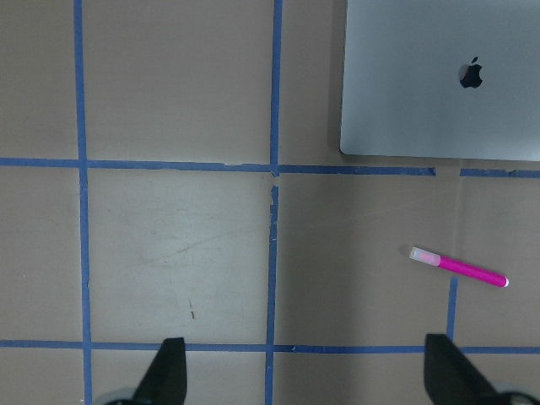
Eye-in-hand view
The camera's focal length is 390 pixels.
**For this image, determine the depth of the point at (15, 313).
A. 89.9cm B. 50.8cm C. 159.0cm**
B

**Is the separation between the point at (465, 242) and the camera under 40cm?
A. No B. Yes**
A

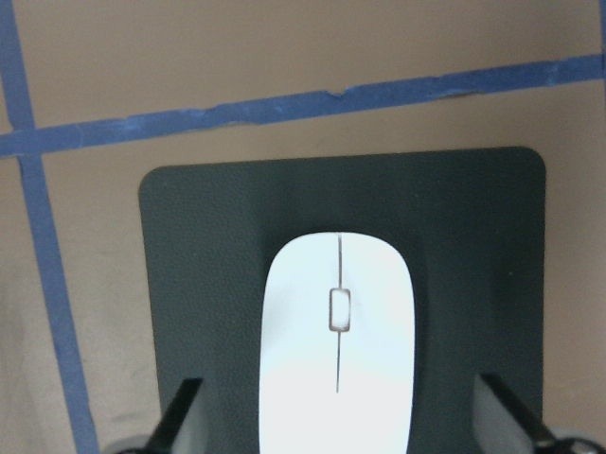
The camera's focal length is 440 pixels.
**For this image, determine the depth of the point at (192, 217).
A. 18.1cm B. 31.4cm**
A

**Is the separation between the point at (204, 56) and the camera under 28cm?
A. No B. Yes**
B

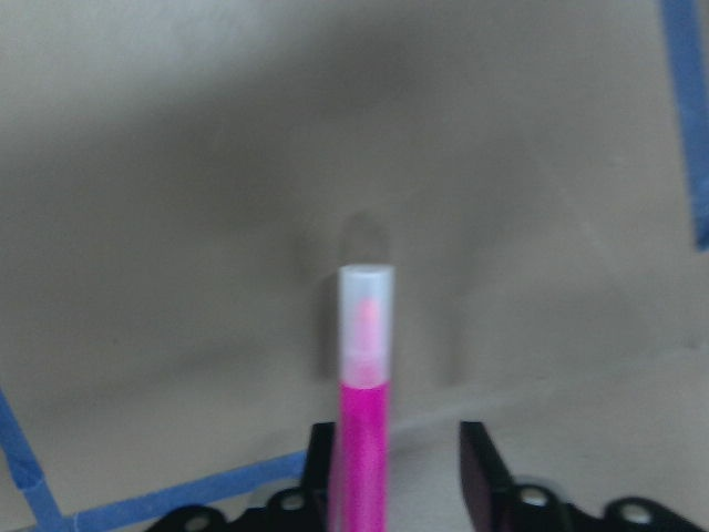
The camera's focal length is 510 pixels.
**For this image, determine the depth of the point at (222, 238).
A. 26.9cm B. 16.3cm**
B

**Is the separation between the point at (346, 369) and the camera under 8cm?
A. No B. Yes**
A

